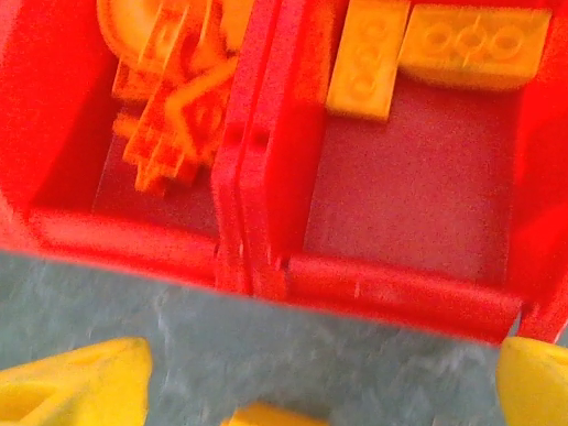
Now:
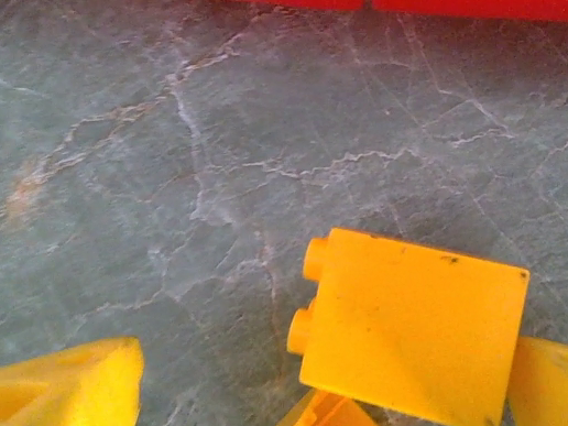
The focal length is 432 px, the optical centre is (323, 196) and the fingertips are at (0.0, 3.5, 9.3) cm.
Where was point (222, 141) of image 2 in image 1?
[182, 345]
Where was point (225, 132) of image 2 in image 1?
[184, 339]
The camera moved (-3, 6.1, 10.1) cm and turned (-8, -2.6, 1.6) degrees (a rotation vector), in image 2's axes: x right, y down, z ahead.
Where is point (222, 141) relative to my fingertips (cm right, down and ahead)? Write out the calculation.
Match in image 1: (182, 345)
Lens distortion: small
Without the rotation = (182, 345) rotated by (8, 2.6, -1.6) degrees = (211, 282)
Disparity in y = 282 - 141 = 141 px
Pixels from centre = 282 - 196 = 86 px
Depth = (focal length · move down - pixels from centre · move ahead) / disparity = (432 · 6.1 - 86 · 10.1) / 141 = (2635.2 - 868.6) / 141 = 1766.6 / 141 = 12.5 cm
Right of the camera = (x - centre x) · depth / focal length = (222 - 323) · 12.5 / 432 = -2.9 cm
Down from the camera = (y - centre y) · depth / focal length = (141 - 196) · 12.5 / 432 = -1.6 cm
Offset = (right, down, depth) - fingertips = (-2.9, -1.6, 12.5) - (0.0, 3.5, 9.3) = (-2.9, -5.1, 3.2) cm
Between the fingers? no
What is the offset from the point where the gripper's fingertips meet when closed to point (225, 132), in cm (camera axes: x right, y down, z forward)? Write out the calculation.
Match in image 1: (184, 339)
Lens distortion: small
Without the rotation = (184, 339) rotated by (8, 2.6, -1.6) degrees = (213, 277)
Disparity in y = 277 - 132 = 145 px
Pixels from centre = 277 - 196 = 81 px
Depth = (focal length · move down - pixels from centre · move ahead) / disparity = (432 · 6.1 - 81 · 10.1) / 145 = (2635.2 - 818.1) / 145 = 1817.1 / 145 = 12.5 cm
Right of the camera = (x - centre x) · depth / focal length = (225 - 323) · 12.5 / 432 = -2.8 cm
Down from the camera = (y - centre y) · depth / focal length = (132 - 196) · 12.5 / 432 = -1.9 cm
Offset = (right, down, depth) - fingertips = (-2.8, -1.9, 12.5) - (0.0, 3.5, 9.3) = (-2.8, -5.4, 3.2) cm
Between the fingers? no
